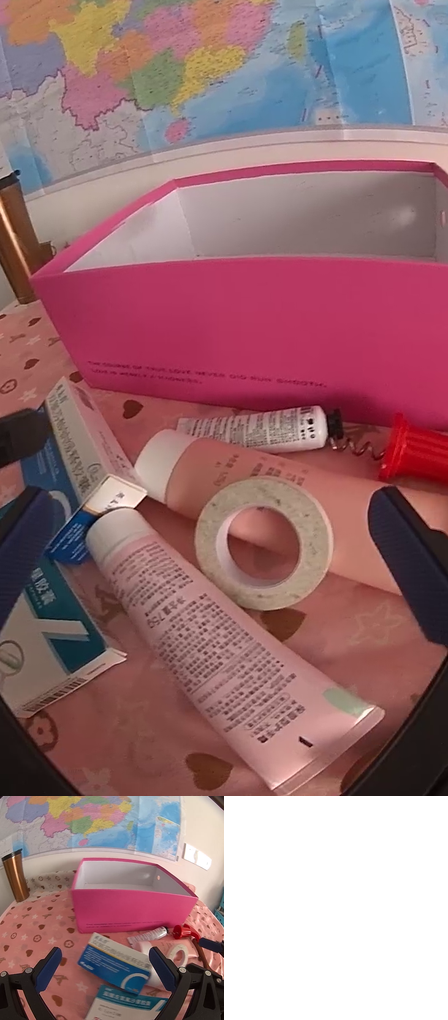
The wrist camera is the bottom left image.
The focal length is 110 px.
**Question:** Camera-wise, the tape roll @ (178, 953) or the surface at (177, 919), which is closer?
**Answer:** the tape roll @ (178, 953)

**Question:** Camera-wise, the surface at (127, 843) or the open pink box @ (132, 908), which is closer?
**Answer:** the open pink box @ (132, 908)

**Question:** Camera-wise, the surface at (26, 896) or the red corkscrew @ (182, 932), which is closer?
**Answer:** the red corkscrew @ (182, 932)

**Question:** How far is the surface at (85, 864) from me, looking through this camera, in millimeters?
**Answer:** approx. 348 millimeters

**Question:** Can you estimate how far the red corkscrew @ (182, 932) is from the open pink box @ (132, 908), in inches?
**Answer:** approx. 5.8 inches

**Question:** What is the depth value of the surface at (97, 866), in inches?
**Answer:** approx. 14.2 inches

